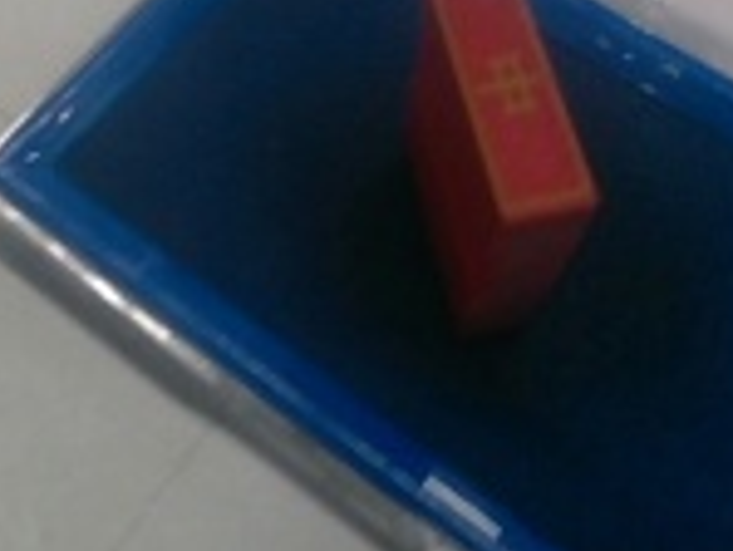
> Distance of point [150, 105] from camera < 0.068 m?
Nope
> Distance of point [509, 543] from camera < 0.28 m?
Yep
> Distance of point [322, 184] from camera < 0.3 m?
Yep
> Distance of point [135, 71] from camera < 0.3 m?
Yep
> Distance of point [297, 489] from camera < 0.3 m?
Yep
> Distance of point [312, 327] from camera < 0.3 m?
Yep
